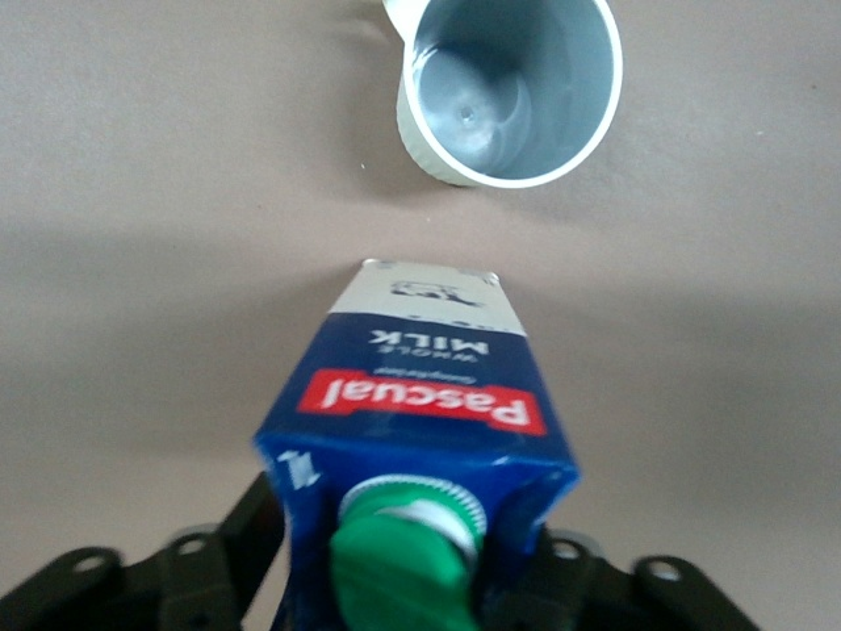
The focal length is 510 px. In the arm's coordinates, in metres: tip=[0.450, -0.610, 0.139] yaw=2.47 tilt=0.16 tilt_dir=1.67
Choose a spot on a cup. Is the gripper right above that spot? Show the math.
Cup: at (513, 82)
Where the gripper would land: (379, 377)
Gap right in the picture ~ 0.076 m
Gap up in the picture ~ 0.163 m
Picture right, in the arm's axes = (cos(yaw), sin(yaw)) = (cos(2.47), sin(2.47)) = (-0.783, 0.622)
Picture up, in the arm's axes = (-sin(yaw), cos(yaw)) = (-0.622, -0.783)
Move = gap right * picture right + gap up * picture up = 0.076 * (-0.783, 0.622) + 0.163 * (-0.622, -0.783) = (-0.161, -0.080) m
New position = tip + move = (0.450, -0.610) + (-0.161, -0.080) = (0.289, -0.690) m
Length of the move = sqrt((-0.161)**2 + (-0.080)**2) = 0.180 m
Lined up (within 0.02 m)? 0.180 >= 0.02, so no
